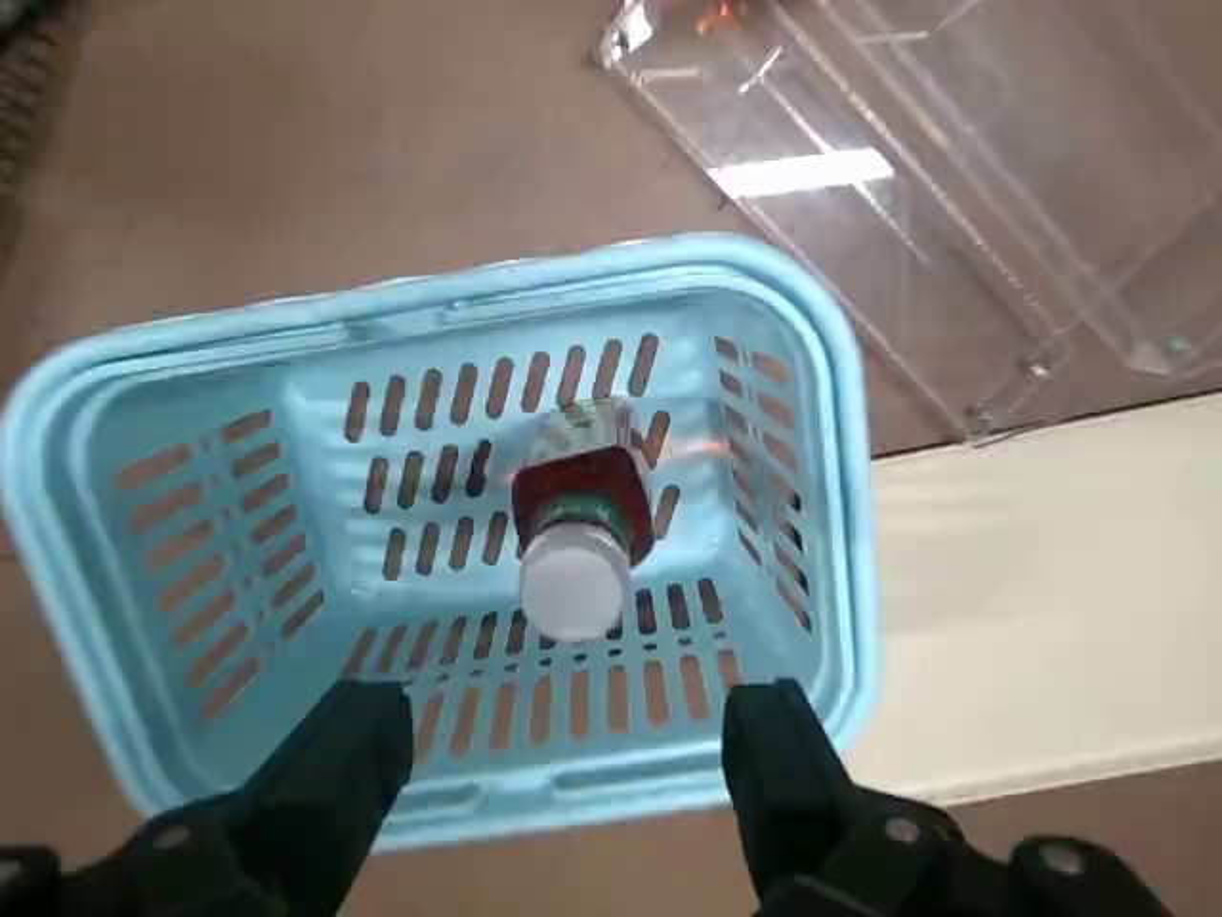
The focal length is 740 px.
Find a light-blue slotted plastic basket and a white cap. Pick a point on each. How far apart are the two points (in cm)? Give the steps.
Light-blue slotted plastic basket: pixel (294, 413), depth ≈ 44.0 cm
White cap: pixel (575, 585), depth ≈ 25.8 cm
Difference across the image ≈ 19.2 cm
Depth difference = 44.0 - 25.8 = 18.2 cm
Distance = √(difference across the image² + depth difference²) = √(19.2² + 18.2²) = 26.5 cm
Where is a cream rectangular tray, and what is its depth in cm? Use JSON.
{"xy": [1051, 593], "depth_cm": 48.5}
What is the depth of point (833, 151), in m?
0.410
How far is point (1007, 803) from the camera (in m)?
0.531
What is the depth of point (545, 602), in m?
0.260
